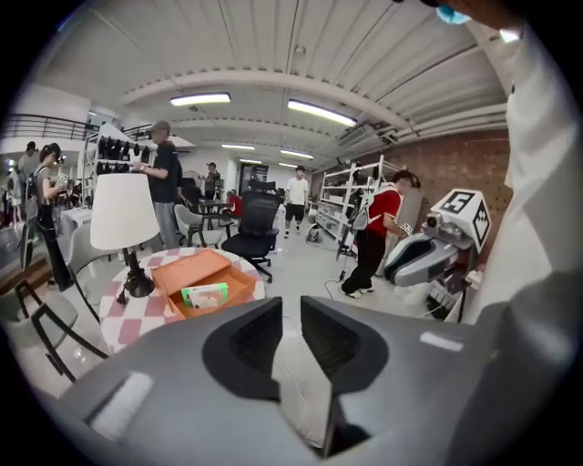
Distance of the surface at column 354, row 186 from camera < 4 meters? yes
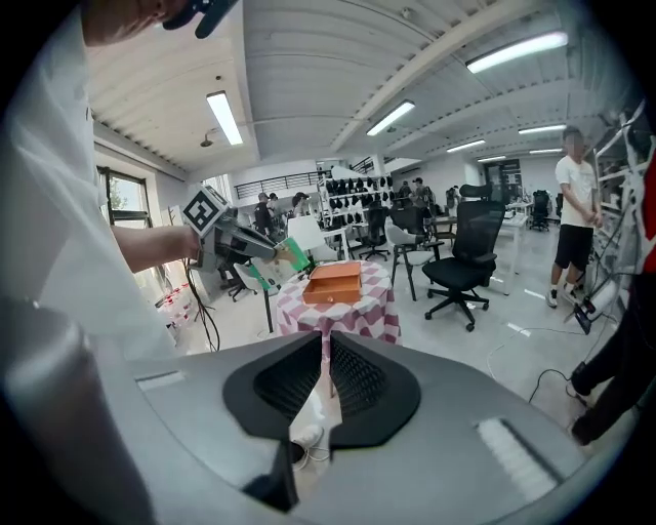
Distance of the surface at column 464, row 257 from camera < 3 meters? yes
